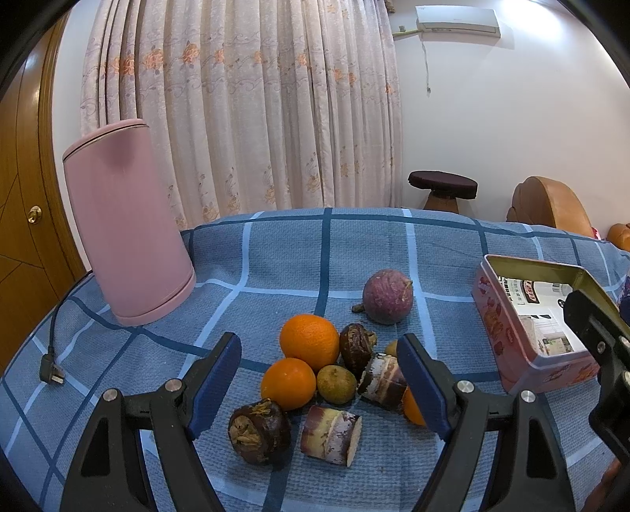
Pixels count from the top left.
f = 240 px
How distant is the purple fruit located at (388,295) from the blue checked cloth located at (276,256)? Answer: ~15.6cm
the camera and the spot at (367,111) more than 100cm apart? Return a boolean. Answer: True
What is the distance between the camera and the blue checked cloth located at (276,256)? Answer: ~29.9cm
If I'm looking through this camera, how far away is the purple fruit located at (388,295)? Answer: ~19.5cm
